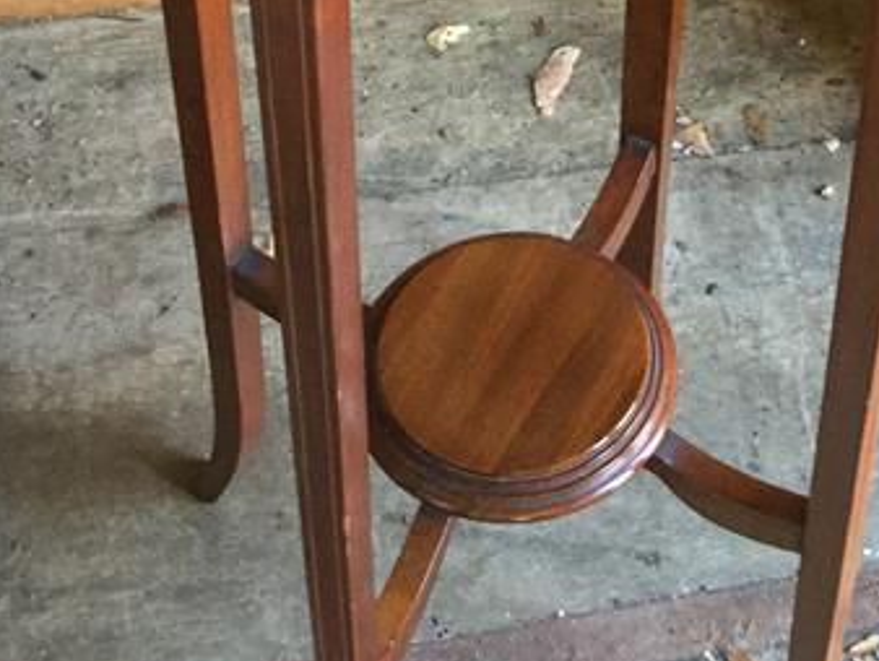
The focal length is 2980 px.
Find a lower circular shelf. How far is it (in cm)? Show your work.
Location: (518, 378)
Edges: (370, 399), (674, 355)
Span in pixels = sqrt((674 - 370)**2 + (399 - 355)**2) = 307 px
Physical span ~ 15.0 cm
Depth = focal length * physical span / span in pixels = 2980 * 15.0 / 307 = 145.6 cm
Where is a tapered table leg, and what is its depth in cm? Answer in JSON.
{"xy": [295, 55], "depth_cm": 109.4}
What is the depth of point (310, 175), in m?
1.128
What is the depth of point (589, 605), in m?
1.590
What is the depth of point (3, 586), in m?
1.596
